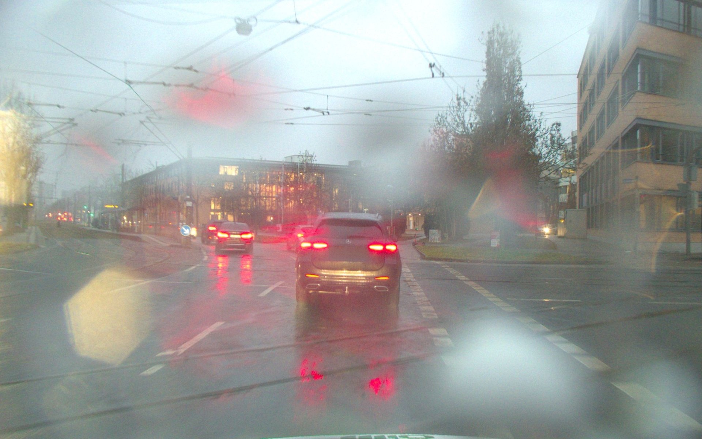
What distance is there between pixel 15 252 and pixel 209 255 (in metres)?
10.7

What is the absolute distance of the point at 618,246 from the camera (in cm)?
3470

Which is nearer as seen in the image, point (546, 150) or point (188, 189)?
point (546, 150)

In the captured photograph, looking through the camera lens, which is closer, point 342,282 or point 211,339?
point 211,339

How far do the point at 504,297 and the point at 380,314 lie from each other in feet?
11.5

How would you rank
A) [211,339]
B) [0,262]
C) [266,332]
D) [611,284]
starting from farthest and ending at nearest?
[0,262] → [611,284] → [266,332] → [211,339]

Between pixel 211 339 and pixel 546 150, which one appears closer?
pixel 211 339

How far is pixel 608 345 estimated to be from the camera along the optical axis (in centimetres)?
731

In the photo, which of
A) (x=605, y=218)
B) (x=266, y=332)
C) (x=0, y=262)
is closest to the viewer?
(x=266, y=332)

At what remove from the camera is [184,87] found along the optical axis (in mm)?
18684

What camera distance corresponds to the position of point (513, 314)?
961 centimetres

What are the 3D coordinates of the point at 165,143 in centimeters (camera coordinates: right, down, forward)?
(-1116, -400, 3436)

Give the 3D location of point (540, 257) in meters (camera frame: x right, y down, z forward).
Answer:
(8.09, 1.75, 26.02)

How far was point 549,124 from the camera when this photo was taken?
29785mm

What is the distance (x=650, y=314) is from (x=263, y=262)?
6.49m

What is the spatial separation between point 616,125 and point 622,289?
27.8 metres

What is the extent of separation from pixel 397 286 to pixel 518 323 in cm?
195

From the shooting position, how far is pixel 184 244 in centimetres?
3463

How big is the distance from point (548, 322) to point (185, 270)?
28.7 meters

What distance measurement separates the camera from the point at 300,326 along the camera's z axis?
941cm

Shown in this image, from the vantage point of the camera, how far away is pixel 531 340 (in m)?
7.43

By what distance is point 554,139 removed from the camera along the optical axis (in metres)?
28.7

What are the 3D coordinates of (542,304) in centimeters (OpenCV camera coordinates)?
(340, 155, 1082)
